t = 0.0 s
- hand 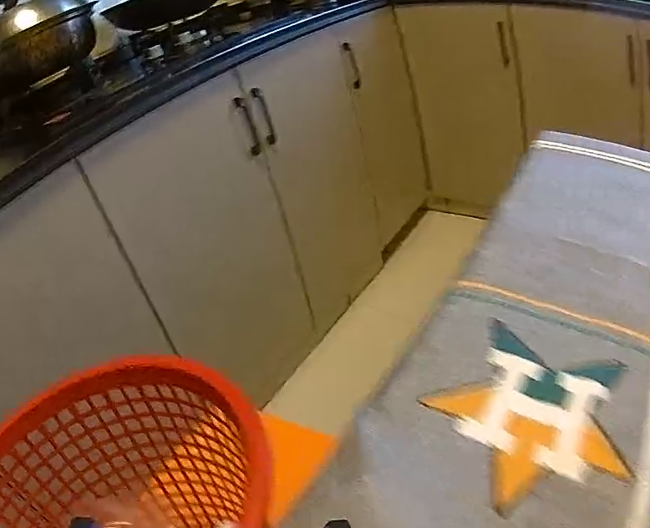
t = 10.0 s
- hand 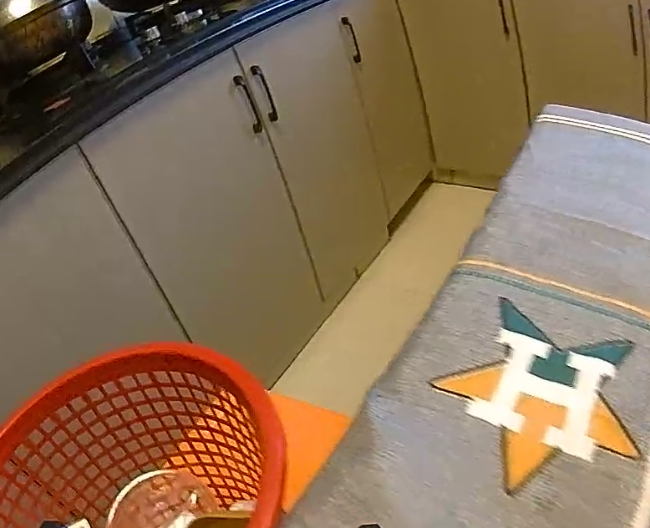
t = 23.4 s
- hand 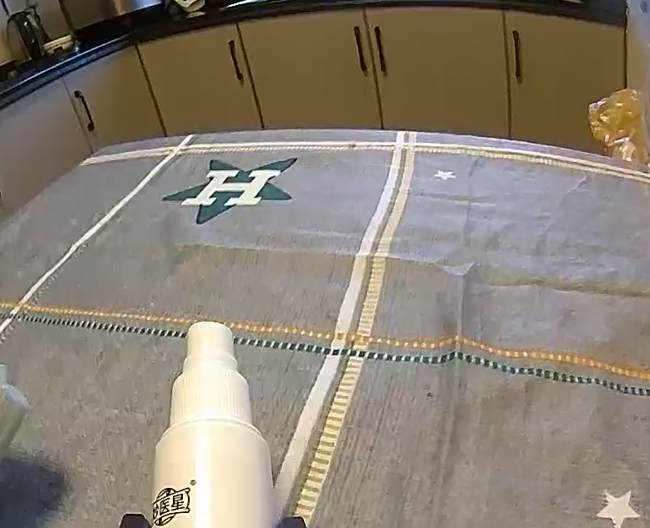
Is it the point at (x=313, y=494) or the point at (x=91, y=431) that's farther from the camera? the point at (x=91, y=431)
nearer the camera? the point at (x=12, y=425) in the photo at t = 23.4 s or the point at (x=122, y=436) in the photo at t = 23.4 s the point at (x=12, y=425) in the photo at t = 23.4 s
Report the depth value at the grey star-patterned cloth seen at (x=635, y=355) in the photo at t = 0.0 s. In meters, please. 0.234 m
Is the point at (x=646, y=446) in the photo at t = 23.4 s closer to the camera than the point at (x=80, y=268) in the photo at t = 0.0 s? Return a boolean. true
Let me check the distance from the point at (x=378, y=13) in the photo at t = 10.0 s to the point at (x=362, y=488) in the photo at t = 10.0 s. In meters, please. 1.432 m
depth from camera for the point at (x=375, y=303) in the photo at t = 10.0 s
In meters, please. 1.388 m
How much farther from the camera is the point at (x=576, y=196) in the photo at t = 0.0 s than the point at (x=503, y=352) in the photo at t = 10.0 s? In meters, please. 0.128 m
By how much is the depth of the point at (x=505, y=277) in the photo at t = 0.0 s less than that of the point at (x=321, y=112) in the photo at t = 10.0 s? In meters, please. 0.900 m
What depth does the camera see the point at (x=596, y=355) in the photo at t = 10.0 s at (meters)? 0.229 m
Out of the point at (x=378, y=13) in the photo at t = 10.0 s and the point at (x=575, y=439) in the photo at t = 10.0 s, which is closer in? the point at (x=575, y=439) in the photo at t = 10.0 s
